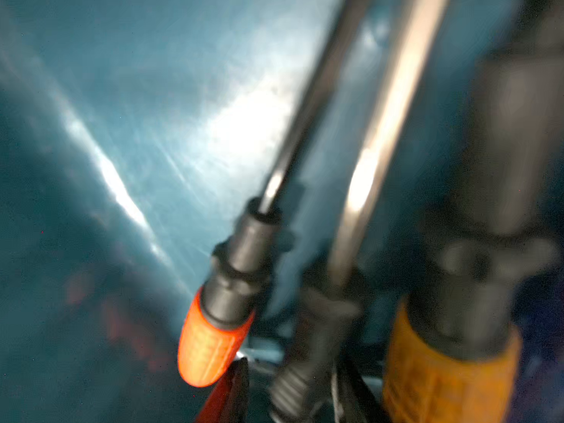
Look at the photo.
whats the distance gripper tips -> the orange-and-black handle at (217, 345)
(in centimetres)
Roughly 3.1 cm

